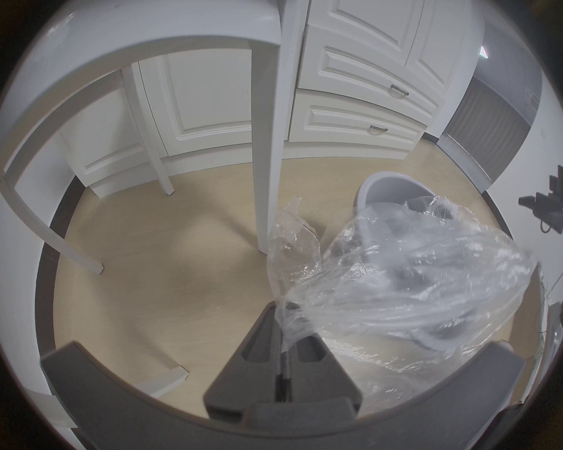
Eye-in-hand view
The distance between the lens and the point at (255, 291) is 30.4 centimetres.
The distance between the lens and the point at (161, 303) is 25.8 centimetres.
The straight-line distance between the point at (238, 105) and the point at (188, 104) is 13.7 centimetres.
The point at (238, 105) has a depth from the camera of 34.2 centimetres.
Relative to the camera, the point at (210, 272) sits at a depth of 31.4 centimetres.
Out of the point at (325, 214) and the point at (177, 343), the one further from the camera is the point at (325, 214).
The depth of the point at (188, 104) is 29.1 centimetres.
